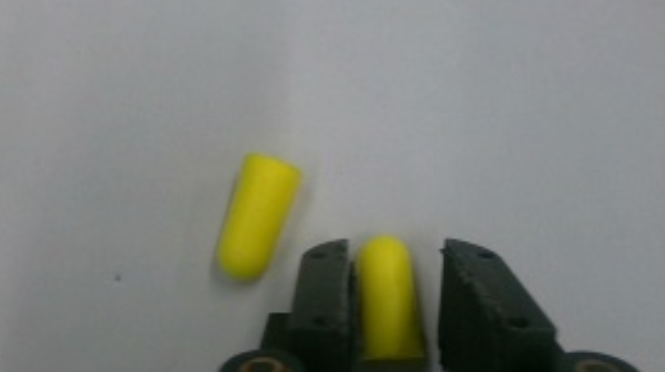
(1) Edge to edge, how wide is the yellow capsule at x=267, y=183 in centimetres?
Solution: Close to 1.1 centimetres.
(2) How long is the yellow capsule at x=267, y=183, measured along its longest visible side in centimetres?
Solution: 2.5 centimetres, roughly.
